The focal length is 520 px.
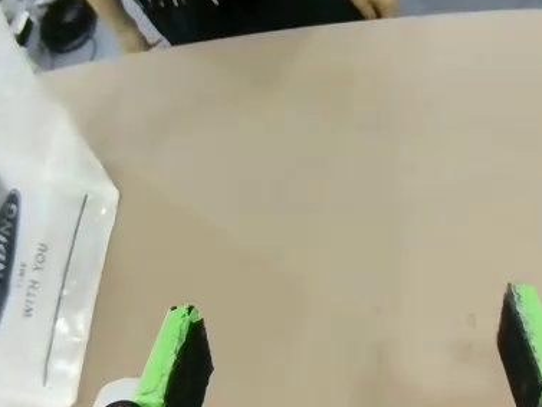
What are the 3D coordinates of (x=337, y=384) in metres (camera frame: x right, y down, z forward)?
(0.055, 0.156, 0.427)

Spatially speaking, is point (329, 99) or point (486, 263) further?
point (329, 99)

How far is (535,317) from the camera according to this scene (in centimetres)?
10.8

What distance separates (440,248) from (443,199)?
0.046 meters

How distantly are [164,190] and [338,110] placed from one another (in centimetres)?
20.4

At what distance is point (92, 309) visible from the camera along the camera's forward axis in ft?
1.757

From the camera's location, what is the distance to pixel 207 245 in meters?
0.515

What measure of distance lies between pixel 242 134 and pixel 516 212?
289 millimetres

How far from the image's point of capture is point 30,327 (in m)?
0.487

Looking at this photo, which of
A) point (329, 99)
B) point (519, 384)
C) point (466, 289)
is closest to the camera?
point (519, 384)

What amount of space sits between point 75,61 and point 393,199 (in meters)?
1.990

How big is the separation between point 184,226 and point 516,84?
36.5 centimetres

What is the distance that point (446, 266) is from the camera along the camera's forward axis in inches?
16.93

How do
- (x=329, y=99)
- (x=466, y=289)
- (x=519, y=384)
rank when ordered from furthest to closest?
(x=329, y=99), (x=466, y=289), (x=519, y=384)

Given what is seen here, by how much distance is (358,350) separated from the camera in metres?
0.431

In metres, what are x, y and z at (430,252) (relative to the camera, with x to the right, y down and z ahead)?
(0.139, 0.043, 0.439)

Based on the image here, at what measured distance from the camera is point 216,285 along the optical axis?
49.6cm

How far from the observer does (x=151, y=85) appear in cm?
62.2

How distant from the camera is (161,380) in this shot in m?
0.106

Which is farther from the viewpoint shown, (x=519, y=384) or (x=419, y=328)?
(x=419, y=328)

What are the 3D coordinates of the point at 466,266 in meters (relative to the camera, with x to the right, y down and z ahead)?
(0.168, 0.055, 0.424)

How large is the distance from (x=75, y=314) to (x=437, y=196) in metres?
0.395
